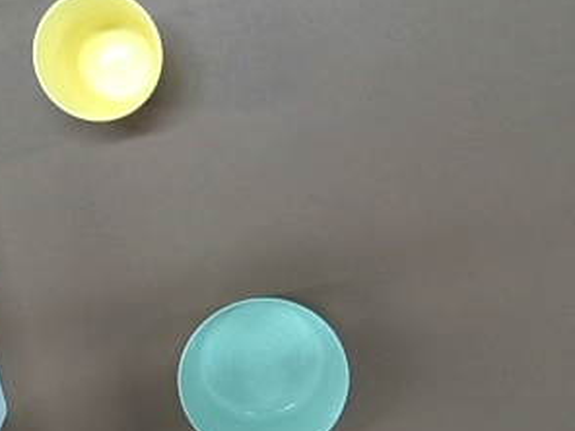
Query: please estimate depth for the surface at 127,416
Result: 56.3 centimeters.
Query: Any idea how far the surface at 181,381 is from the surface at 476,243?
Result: 23.9 centimeters.
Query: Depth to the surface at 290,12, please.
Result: 53.2 centimeters.
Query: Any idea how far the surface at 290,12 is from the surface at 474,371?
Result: 29.9 centimeters.
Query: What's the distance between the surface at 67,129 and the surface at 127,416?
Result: 22.1 centimeters.
